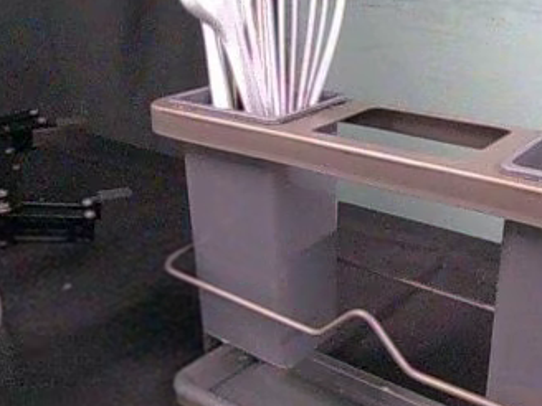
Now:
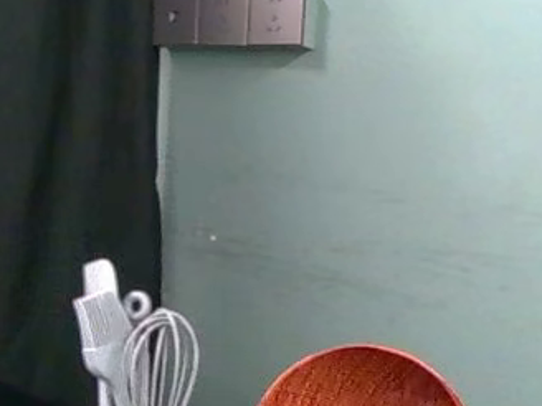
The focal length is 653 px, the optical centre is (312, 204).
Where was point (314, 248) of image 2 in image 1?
out of view
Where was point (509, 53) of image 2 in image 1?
out of view
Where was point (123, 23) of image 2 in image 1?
out of view
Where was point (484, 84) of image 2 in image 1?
out of view
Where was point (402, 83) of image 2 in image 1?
out of view
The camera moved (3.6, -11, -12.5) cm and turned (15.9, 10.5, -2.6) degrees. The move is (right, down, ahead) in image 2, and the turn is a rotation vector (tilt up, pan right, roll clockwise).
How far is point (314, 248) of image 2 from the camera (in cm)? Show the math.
Match in image 1: out of view, so can't triangulate
Depth by eye: about 94.5 cm
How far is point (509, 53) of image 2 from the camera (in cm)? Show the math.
Match in image 1: out of view, so can't triangulate
Depth by eye: about 80.3 cm
